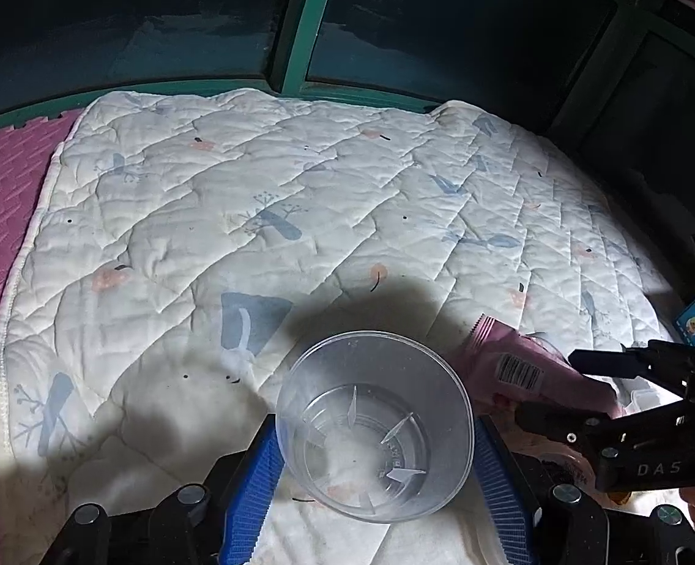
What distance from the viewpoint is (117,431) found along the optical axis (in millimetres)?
147

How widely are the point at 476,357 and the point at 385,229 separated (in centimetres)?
13.2

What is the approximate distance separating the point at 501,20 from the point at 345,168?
1.460 feet

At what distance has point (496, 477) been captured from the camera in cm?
8.4

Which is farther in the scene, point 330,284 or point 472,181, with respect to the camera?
point 472,181

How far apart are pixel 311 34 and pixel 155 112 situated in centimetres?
22.8

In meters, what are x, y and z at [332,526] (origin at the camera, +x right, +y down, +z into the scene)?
(-0.009, 0.110, 0.146)

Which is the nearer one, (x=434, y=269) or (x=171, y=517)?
(x=171, y=517)

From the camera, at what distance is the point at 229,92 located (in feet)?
1.392

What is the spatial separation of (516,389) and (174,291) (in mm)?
214

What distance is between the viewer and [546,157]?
589mm

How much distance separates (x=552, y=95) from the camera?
652mm

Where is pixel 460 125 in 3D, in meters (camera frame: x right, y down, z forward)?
(0.171, -0.251, 0.539)

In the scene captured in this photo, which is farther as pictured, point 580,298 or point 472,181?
point 472,181

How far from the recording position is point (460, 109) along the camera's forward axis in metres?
0.559

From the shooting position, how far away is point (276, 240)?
0.266 metres

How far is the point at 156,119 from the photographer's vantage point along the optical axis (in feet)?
1.148

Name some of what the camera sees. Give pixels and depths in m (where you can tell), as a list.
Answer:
- clear plastic cup (375,428)
- white quilted mat (254,204): 0.288 m
